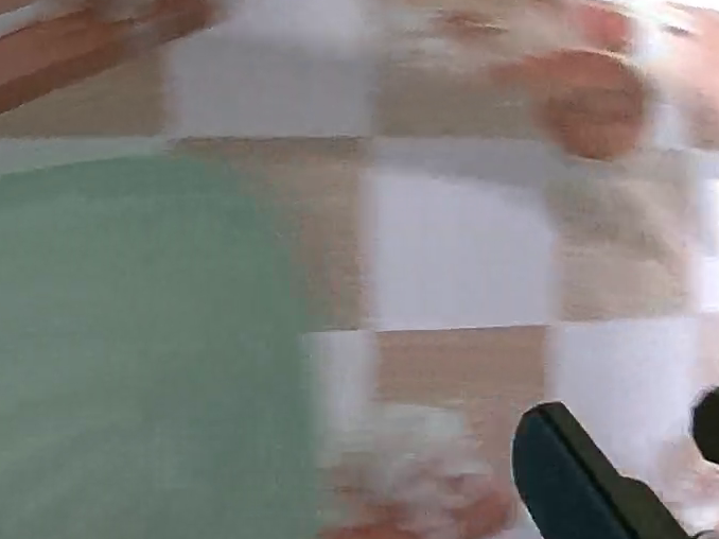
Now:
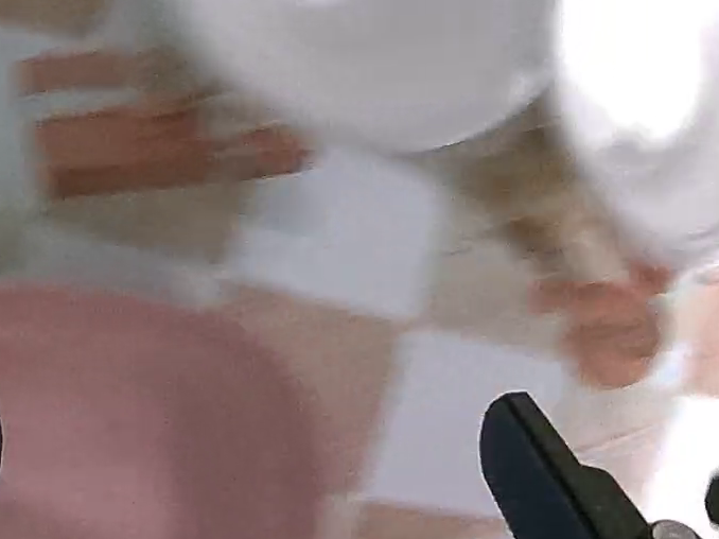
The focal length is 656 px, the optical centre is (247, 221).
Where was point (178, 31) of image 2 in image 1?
out of view
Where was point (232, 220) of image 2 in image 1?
[162, 82]
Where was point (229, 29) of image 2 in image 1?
out of view
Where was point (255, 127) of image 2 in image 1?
out of view
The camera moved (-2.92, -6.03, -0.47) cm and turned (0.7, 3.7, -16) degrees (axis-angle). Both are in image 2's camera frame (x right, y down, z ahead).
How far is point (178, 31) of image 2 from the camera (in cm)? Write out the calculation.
Match in image 1: out of view, so can't triangulate
Depth ~ 26.0 cm
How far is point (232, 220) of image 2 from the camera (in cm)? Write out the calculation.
Match in image 1: (162, 82)
Lens distortion: small
Corrected for the turn = (162, 82) rotated by (-0.7, -3.7, 16) degrees = (160, 65)
Disparity in y = 65 - 220 = -155 px
Pixels from centre = 65 - 221 = -156 px
Depth = (focal length * move down - pixels from centre * move ahead) / disparity = (656 * (-6.03) - (-156) * (-0.47)) / (-155) = (-3955.68 - 73.32) / (-155) = -4029 / (-155) = 26.0 cm
